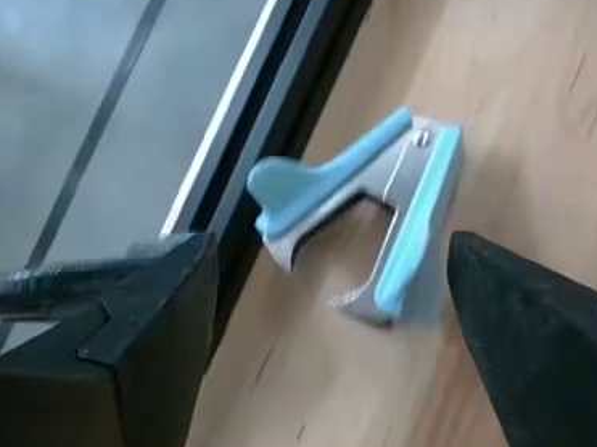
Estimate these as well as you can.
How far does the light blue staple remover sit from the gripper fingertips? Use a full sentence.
The straight-line distance between the gripper tips and the light blue staple remover is 0.024 m.
